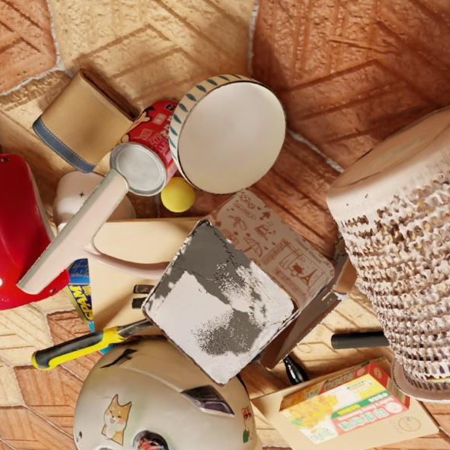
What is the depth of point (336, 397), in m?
0.912
